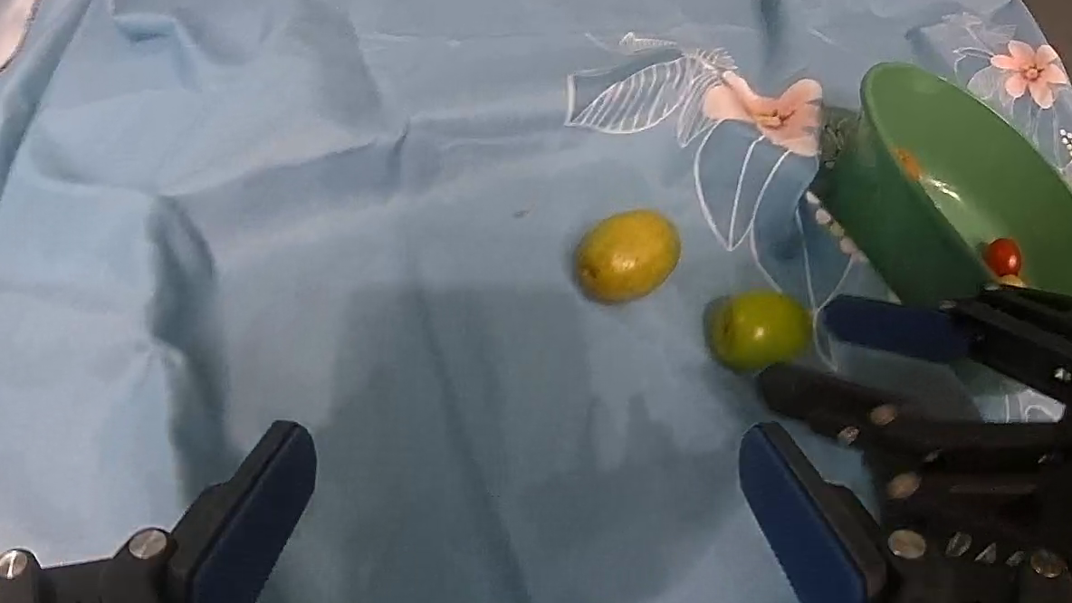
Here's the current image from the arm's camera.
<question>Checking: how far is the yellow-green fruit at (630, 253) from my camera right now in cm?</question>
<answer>21.0 centimeters</answer>
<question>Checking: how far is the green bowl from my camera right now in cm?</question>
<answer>28.9 centimeters</answer>
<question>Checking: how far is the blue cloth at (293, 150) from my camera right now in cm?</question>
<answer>21.1 centimeters</answer>
